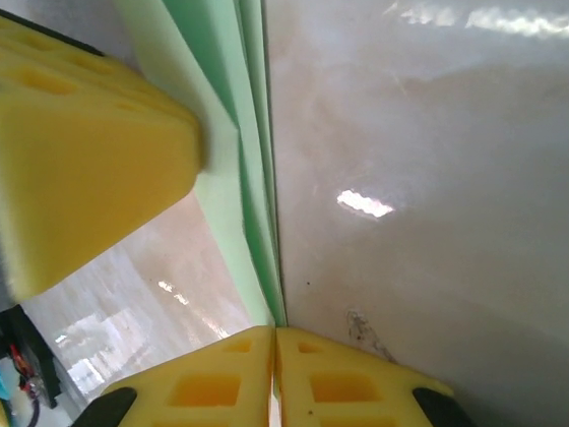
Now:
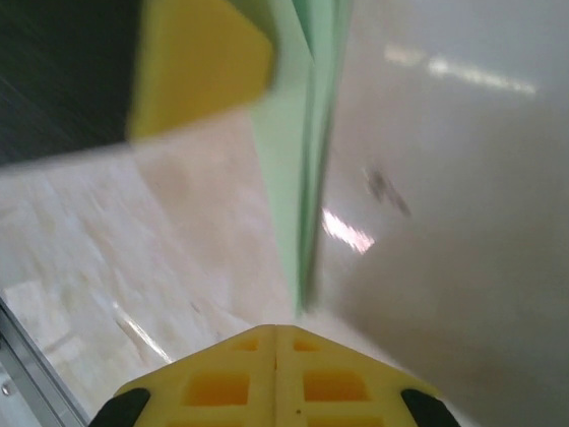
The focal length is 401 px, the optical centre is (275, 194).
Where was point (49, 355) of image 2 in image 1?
hidden
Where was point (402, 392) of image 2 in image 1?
on the gripper
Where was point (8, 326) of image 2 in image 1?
[62, 373]
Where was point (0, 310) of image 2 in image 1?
[54, 359]
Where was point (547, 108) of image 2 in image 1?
[545, 274]
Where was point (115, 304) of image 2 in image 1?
hidden
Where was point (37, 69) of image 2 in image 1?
out of view
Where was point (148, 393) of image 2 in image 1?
on the gripper
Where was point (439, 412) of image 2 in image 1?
on the gripper
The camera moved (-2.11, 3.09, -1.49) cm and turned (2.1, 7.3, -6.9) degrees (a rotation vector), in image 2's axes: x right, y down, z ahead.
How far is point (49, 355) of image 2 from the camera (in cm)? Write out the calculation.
In image 1: hidden, so can't triangulate
Estimated depth ≈ 24.4 cm
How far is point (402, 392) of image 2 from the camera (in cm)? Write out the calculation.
In image 1: it moves with the camera, so can't triangulate
Estimated depth ≈ 6.2 cm
